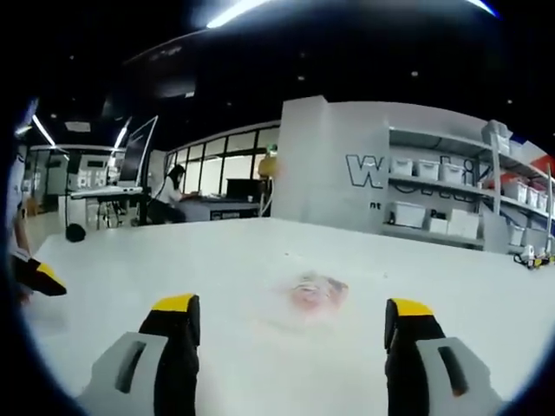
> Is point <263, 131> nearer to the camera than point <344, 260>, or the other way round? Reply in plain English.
Point <344, 260> is closest.
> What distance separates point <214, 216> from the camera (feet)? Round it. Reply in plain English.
The depth is 7 feet.
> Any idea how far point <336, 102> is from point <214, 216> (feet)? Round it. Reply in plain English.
I'd say 8 feet.
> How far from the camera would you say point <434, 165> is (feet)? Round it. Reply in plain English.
It's roughly 5 feet from the lens.
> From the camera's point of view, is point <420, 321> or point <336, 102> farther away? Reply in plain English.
It would be point <336, 102>.
